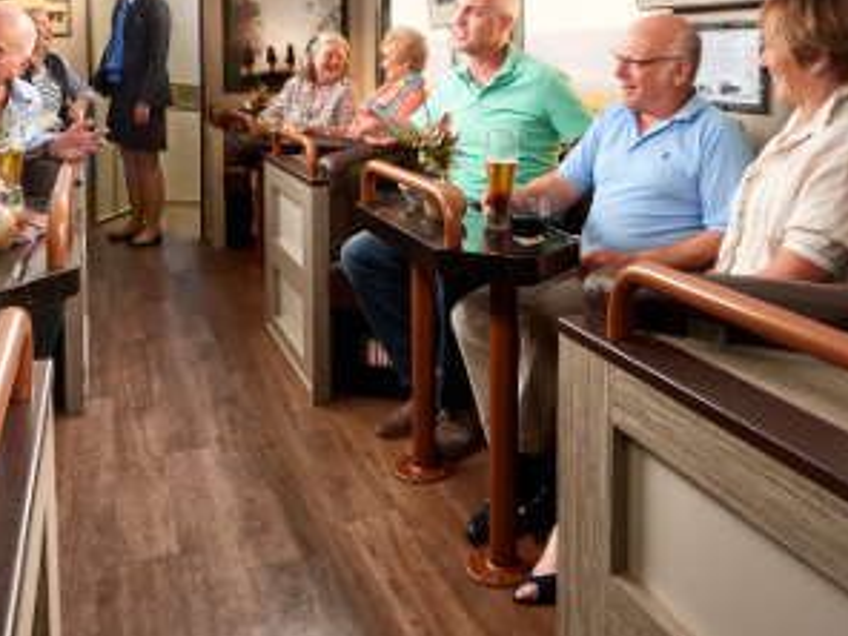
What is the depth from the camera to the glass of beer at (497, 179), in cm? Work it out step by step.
Edge pixels: (502, 127), (498, 231)
Real span parallel to the image plane: about 28.7 cm
Apparent span = sqrt((502 - 498)^2 + (231 - 127)^2) = 104 px
Focal length: about 990 px
Depth = focal length * real span / apparent span = 990 * 28.7 / 104 = 273.2 cm
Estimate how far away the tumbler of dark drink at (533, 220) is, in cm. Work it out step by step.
Edge pixels: (527, 194), (527, 247)
Real span parallel to the image plane: about 13.9 cm
Apparent span = 247 - 194 = 53 px
Depth = focal length * real span / apparent span = 990 * 13.9 / 53 = 259.6 cm
